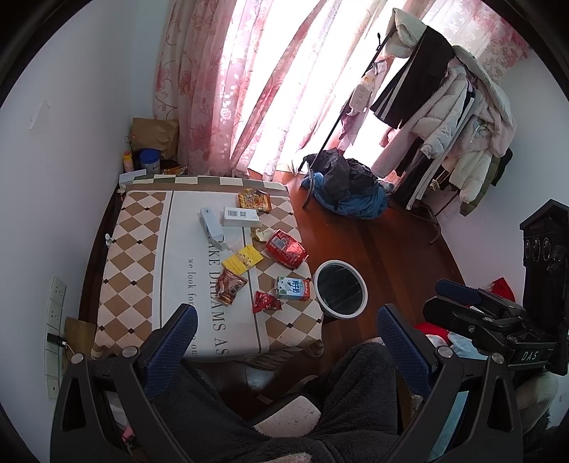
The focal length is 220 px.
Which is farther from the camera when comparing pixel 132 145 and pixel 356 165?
pixel 356 165

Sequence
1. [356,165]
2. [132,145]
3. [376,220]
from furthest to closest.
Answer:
[376,220], [356,165], [132,145]

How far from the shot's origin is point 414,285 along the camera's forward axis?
1.37 m

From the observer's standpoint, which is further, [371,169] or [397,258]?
[397,258]

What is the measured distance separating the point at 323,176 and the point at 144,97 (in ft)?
4.08

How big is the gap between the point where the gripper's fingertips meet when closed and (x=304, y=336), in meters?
0.42

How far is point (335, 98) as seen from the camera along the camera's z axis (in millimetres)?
1085

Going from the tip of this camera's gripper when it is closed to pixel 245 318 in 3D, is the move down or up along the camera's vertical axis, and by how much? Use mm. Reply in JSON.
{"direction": "down", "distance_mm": 146}

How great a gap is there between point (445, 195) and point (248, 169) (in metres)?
1.84

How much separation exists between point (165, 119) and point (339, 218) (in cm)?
132.9

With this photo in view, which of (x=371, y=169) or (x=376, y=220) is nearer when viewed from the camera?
(x=371, y=169)

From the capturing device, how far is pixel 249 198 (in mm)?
687

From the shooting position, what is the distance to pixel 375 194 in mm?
1377

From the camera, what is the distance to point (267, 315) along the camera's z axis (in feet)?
1.65

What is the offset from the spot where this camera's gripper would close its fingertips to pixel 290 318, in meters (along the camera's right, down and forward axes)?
(0.011, 0.157, 0.385)

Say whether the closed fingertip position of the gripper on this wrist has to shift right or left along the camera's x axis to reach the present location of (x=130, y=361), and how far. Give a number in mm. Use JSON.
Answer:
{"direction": "left", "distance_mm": 61}

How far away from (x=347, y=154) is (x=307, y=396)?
153.5cm

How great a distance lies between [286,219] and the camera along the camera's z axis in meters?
0.70

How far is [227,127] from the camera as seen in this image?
104.9 centimetres

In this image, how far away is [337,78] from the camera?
0.96 meters

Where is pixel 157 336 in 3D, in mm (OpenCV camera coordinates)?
(-59, 43, 80)

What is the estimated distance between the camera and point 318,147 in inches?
55.49

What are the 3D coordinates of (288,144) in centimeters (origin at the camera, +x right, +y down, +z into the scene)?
(1.8, -64.3, 135.0)

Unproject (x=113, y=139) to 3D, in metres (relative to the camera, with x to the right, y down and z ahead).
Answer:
(-0.906, -0.537, 0.786)

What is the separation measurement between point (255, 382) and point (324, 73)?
1.54 m

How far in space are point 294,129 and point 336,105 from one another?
315 mm

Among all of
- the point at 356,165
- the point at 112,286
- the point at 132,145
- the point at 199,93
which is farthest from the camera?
the point at 356,165
